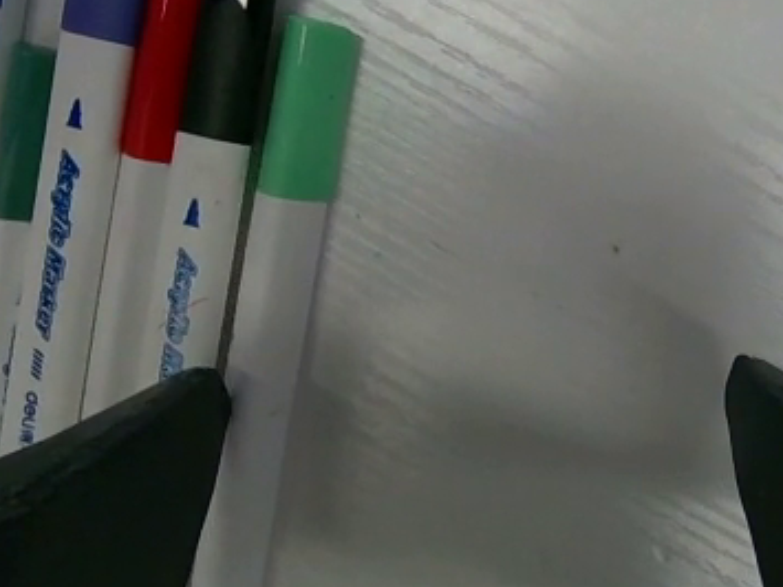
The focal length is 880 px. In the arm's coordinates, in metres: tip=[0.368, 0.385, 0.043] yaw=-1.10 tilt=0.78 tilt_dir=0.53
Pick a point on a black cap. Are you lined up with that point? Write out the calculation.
Black cap: pixel (230, 34)
Spot straight below the gripper: (478, 373)
Error right in the image ≈ -0.038 m
Error up in the image ≈ 0.059 m
Image right, in the arm's axes = (cos(yaw), sin(yaw)) = (cos(-1.10), sin(-1.10)) = (0.454, -0.891)
Image up, in the arm's axes = (-sin(yaw), cos(yaw)) = (0.891, 0.454)
Move = error right * image right + error up * image up = -0.038 * (0.454, -0.891) + 0.059 * (0.891, 0.454) = (0.035, 0.061) m
Target = tip + move = (0.368, 0.385) + (0.035, 0.061) = (0.403, 0.446) m
Distance to move = sqrt(0.035^2 + 0.061^2) = 0.070 m
Lined up (within 0.02 m)? 0.070 >= 0.02, so no
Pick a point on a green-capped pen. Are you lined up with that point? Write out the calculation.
Green-capped pen: pixel (263, 367)
Spot straight below the gripper: (478, 373)
Error right in the image ≈ -0.038 m
Error up in the image ≈ 0.002 m
Image right, in the arm's axes = (cos(yaw), sin(yaw)) = (cos(-1.10), sin(-1.10)) = (0.454, -0.891)
Image up, in the arm's axes = (-sin(yaw), cos(yaw)) = (0.891, 0.454)
Move = error right * image right + error up * image up = -0.038 * (0.454, -0.891) + 0.002 * (0.891, 0.454) = (-0.015, 0.035) m
Target = tip + move = (0.368, 0.385) + (-0.015, 0.035) = (0.353, 0.420) m
Distance to move = sqrt((-0.015)^2 + 0.035^2) = 0.038 m
Lined up (within 0.02 m)? 0.038 >= 0.02, so no
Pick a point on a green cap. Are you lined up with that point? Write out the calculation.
Green cap: pixel (309, 100)
Spot straight below the gripper: (478, 373)
Error right in the image ≈ -0.027 m
Error up in the image ≈ 0.048 m
Image right, in the arm's axes = (cos(yaw), sin(yaw)) = (cos(-1.10), sin(-1.10)) = (0.454, -0.891)
Image up, in the arm's axes = (-sin(yaw), cos(yaw)) = (0.891, 0.454)
Move = error right * image right + error up * image up = -0.027 * (0.454, -0.891) + 0.048 * (0.891, 0.454) = (0.031, 0.046) m
Target = tip + move = (0.368, 0.385) + (0.031, 0.046) = (0.399, 0.431) m
Distance to move = sqrt(0.031^2 + 0.046^2) = 0.055 m
Lined up (within 0.02 m)? 0.055 >= 0.02, so no
